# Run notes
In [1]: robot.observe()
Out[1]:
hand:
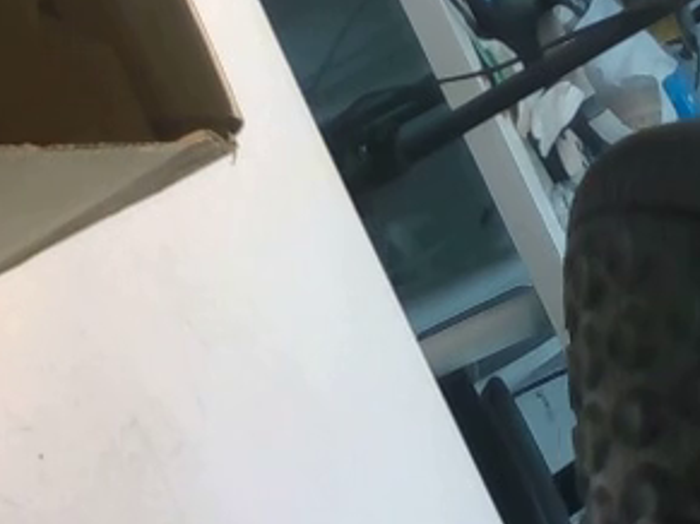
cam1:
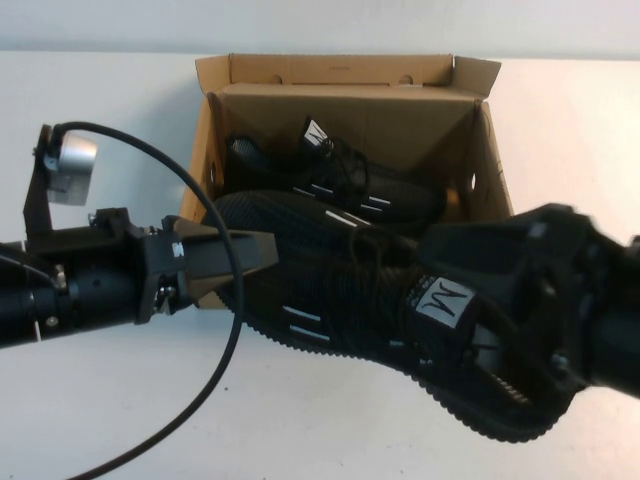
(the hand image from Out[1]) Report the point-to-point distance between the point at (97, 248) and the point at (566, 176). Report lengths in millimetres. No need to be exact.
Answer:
approx 801 mm
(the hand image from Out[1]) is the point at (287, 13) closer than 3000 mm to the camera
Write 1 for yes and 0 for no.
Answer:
1
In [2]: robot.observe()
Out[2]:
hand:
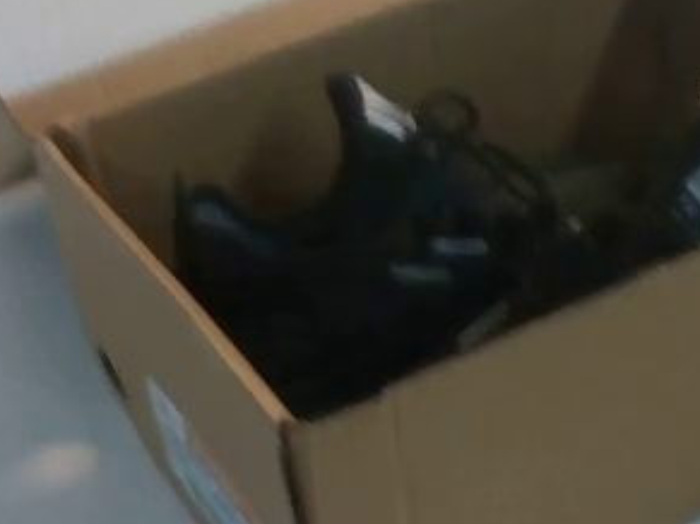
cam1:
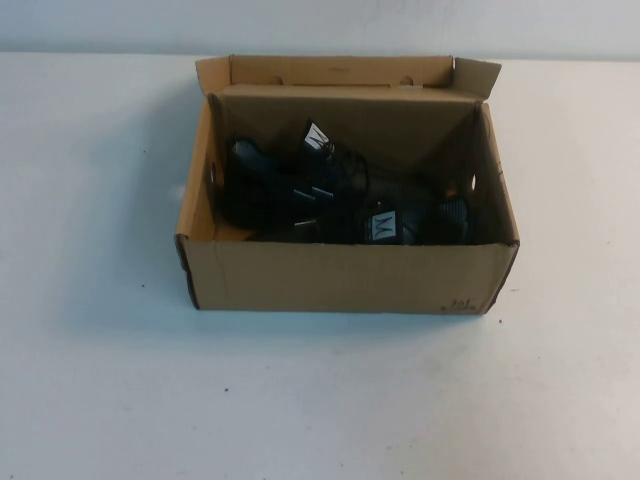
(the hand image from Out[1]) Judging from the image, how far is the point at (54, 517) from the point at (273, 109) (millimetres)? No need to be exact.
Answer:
Roughly 357 mm.
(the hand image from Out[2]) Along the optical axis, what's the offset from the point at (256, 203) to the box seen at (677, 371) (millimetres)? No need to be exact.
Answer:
Close to -137 mm.
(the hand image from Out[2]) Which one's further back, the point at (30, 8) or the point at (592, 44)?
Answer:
That would be the point at (30, 8).
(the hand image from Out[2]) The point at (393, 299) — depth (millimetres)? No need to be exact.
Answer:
I'd estimate 571 mm.
